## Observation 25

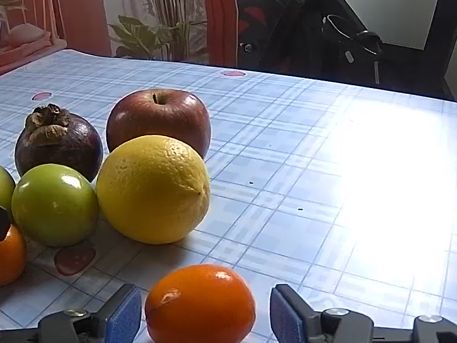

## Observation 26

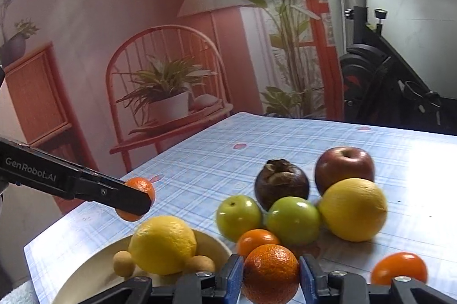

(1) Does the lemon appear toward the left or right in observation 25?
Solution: left
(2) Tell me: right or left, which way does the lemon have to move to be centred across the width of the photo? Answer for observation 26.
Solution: left
